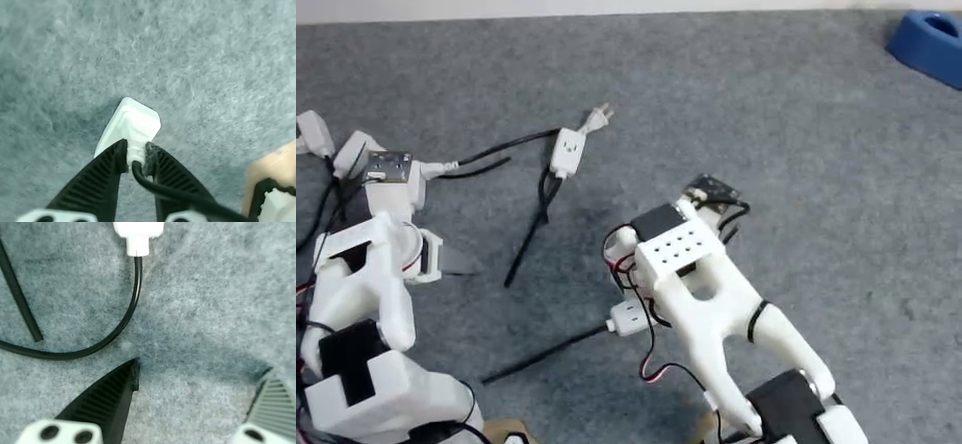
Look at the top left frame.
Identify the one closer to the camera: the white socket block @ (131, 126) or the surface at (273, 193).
The white socket block @ (131, 126), I think.

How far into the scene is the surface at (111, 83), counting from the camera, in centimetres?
The camera is 10.7 centimetres from the surface at (111, 83).

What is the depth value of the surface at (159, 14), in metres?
0.097 metres or so.

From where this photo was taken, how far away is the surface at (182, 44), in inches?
Roughly 4.2 inches.

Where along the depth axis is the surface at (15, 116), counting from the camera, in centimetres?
Estimated at 10.4 centimetres.

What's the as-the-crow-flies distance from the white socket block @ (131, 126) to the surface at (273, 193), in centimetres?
They're about 11.8 centimetres apart.

